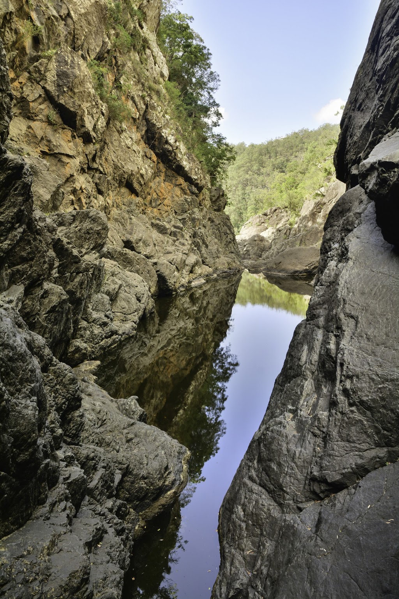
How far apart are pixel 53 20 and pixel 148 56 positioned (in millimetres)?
13888

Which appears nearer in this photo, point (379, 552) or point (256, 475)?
point (379, 552)

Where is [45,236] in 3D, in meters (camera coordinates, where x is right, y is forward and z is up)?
(-3.58, 8.46, 1.47)

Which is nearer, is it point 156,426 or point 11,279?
point 11,279

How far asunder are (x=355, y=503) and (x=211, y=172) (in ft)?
135

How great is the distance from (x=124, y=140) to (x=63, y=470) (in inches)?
899

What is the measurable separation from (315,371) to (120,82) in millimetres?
23637

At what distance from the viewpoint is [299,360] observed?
603 centimetres

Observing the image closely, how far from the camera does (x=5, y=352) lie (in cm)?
350

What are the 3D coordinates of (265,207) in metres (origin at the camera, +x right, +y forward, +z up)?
(12.65, 70.19, 17.76)

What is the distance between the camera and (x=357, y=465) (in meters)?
4.15

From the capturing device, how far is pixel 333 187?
45.2 meters

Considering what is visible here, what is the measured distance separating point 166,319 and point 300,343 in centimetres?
1204

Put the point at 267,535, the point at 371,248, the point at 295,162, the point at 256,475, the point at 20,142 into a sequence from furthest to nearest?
the point at 295,162 → the point at 20,142 → the point at 371,248 → the point at 256,475 → the point at 267,535

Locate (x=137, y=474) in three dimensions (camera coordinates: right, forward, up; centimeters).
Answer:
(-97, 569, -273)

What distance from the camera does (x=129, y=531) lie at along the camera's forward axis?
493cm

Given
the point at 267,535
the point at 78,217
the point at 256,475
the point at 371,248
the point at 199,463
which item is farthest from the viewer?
the point at 78,217

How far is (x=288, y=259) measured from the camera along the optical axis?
4156 cm

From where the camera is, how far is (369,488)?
3.80 meters

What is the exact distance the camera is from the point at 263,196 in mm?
74000

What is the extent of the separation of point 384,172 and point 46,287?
6.97 metres

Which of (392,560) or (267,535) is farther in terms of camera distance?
(267,535)

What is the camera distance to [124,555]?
4.38m
